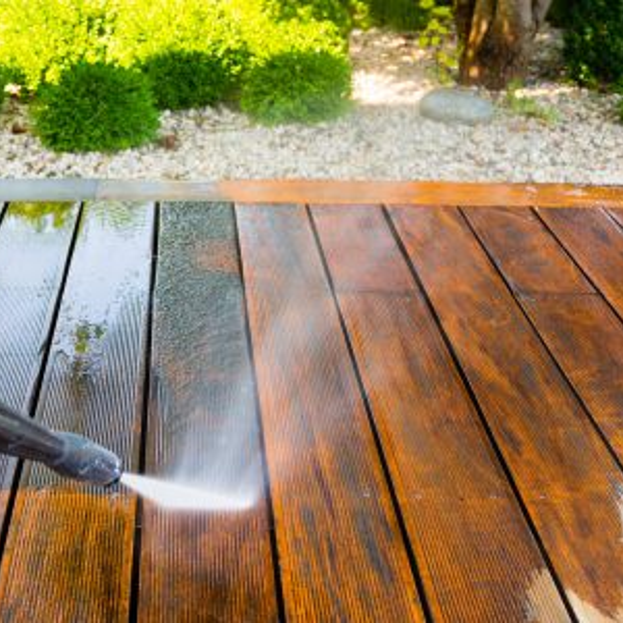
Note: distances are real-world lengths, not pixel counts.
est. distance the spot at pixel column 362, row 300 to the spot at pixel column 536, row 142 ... 1.47 metres
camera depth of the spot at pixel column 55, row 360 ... 2.15 metres
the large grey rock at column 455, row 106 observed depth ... 3.66 metres
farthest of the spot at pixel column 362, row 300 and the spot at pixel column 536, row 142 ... The spot at pixel column 536, row 142
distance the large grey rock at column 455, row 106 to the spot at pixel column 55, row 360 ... 1.88 metres
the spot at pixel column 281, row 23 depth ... 3.76 metres
